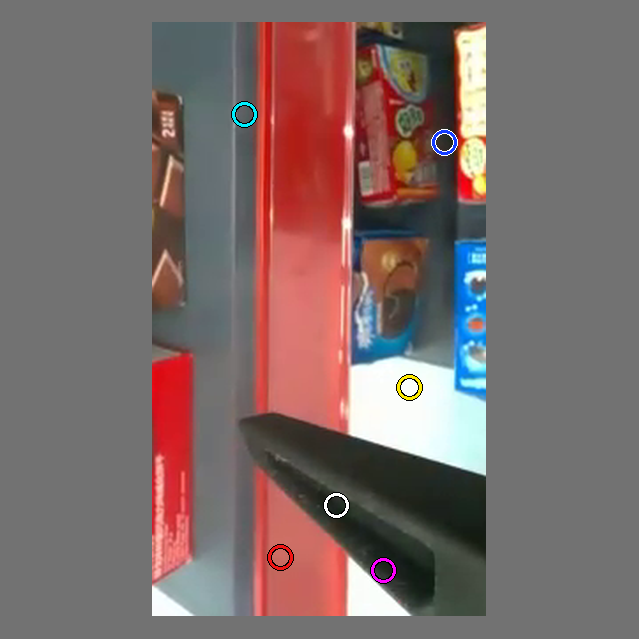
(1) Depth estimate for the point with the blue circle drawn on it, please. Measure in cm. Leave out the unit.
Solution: 52.6
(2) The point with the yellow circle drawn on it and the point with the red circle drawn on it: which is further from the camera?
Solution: point with the yellow circle drawn on it
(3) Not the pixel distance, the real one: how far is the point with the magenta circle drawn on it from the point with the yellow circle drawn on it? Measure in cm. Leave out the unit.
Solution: 52.0
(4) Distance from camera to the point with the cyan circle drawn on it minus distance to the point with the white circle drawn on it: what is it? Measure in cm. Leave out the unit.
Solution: 9.9
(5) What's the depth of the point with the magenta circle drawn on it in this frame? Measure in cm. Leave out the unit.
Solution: 9.1
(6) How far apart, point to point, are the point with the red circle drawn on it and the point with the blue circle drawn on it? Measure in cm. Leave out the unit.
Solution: 41.3
